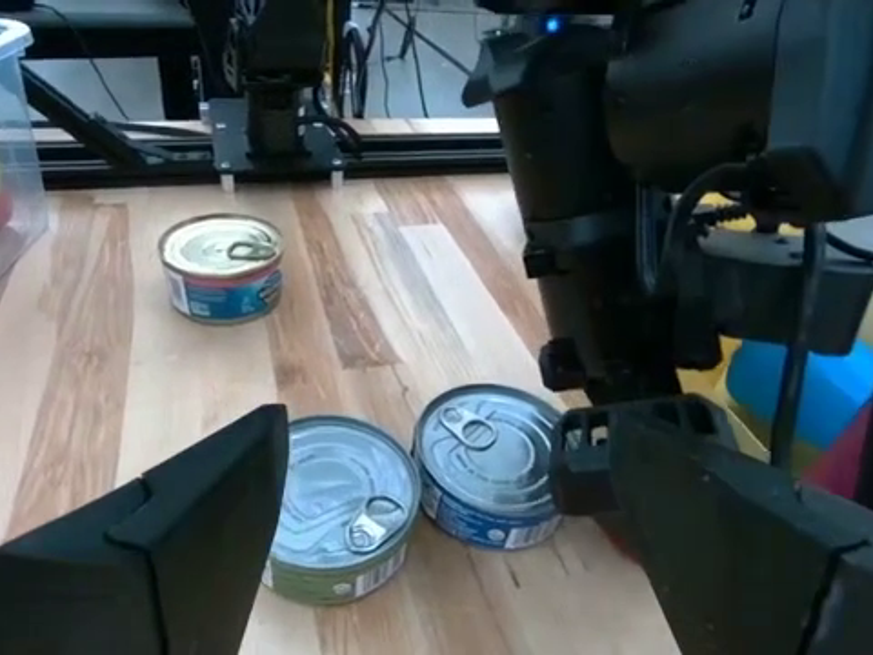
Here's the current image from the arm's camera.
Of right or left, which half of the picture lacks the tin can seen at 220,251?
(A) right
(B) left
A
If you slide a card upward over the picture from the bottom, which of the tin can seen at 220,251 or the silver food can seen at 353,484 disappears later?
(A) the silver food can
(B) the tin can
B
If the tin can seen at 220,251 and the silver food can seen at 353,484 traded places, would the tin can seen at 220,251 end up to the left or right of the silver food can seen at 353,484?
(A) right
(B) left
A
